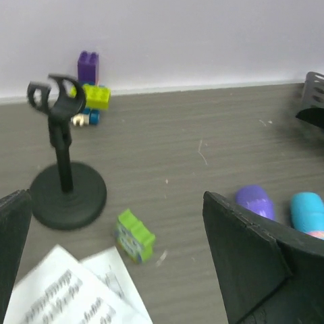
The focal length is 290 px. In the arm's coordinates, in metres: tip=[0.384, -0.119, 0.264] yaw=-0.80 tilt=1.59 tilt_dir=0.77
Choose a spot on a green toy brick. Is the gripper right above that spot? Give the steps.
Green toy brick: at (136, 236)
Spot straight below the gripper: (105, 318)
Offset right in the picture ~ 0.030 m
Offset up in the picture ~ 0.068 m
Picture right, in the arm's axes = (cos(yaw), sin(yaw)) = (cos(-0.80), sin(-0.80)) = (0.697, -0.717)
Picture up, in the arm's axes = (-sin(yaw), cos(yaw)) = (0.717, 0.697)
Move = offset right * picture right + offset up * picture up = 0.030 * (0.697, -0.717) + 0.068 * (0.717, 0.697) = (0.070, 0.026) m
Target = tip + move = (0.384, -0.119) + (0.070, 0.026) = (0.454, -0.093) m
Length of the move = sqrt(0.070**2 + 0.026**2) = 0.075 m
Lined up (within 0.02 m)? 0.075 >= 0.02, so no
